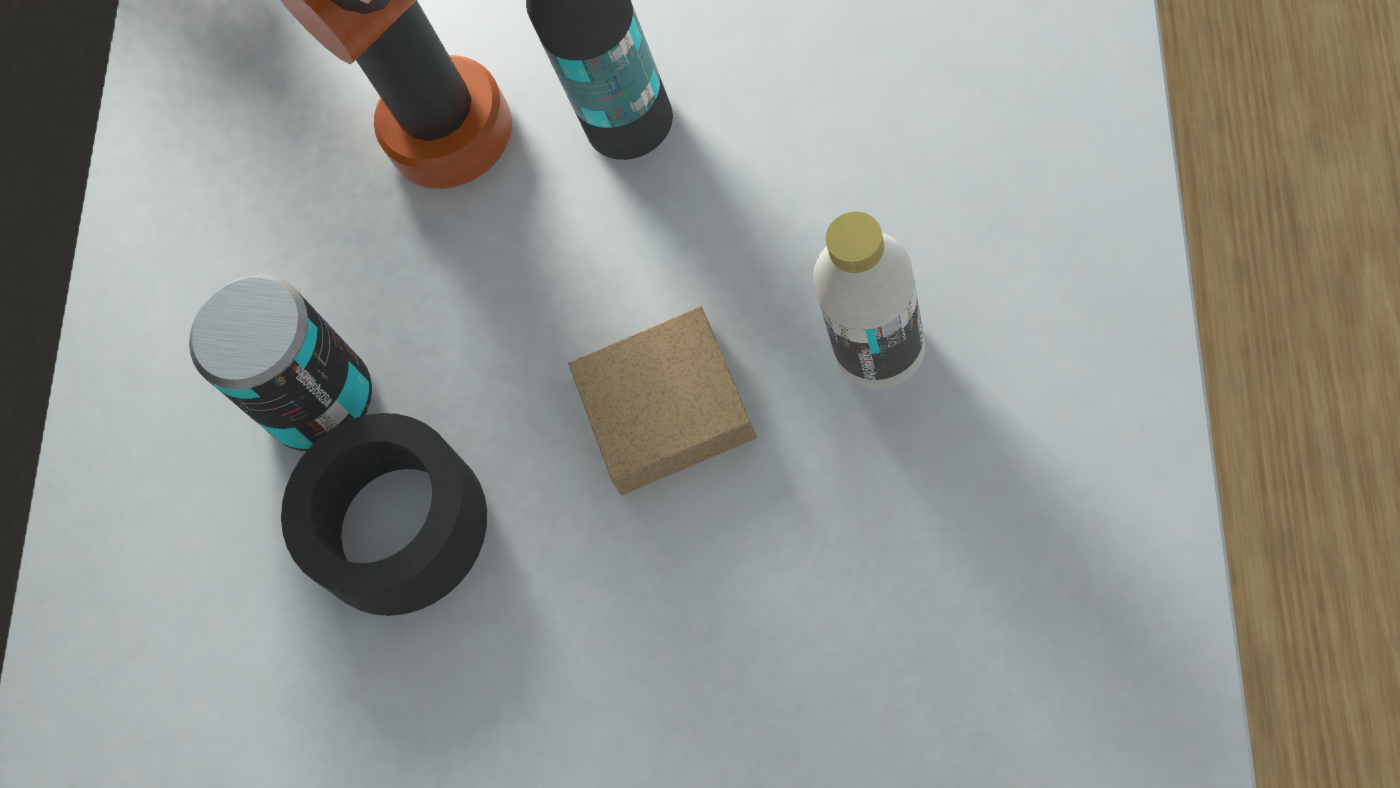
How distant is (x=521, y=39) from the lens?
1148mm

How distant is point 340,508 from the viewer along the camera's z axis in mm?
1023

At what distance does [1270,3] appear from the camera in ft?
6.645

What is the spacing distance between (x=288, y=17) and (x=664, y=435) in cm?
46.0

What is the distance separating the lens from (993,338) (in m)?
0.991

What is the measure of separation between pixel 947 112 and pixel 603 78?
0.223 metres

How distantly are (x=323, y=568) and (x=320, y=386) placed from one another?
0.361 feet

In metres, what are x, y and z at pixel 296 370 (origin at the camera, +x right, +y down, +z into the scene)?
(-0.235, -0.014, 0.965)

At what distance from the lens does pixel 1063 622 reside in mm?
917

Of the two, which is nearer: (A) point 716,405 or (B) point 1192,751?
(B) point 1192,751

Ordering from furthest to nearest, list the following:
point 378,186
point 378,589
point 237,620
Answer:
point 378,186, point 237,620, point 378,589

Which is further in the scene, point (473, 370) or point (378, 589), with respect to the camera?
point (473, 370)

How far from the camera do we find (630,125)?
105.8 centimetres

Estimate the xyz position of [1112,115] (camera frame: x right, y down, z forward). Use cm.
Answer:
(25.8, -17.4, 103.4)

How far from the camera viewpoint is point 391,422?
3.262 ft

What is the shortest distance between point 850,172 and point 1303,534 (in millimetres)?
944

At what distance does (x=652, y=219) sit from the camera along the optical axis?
107.0cm
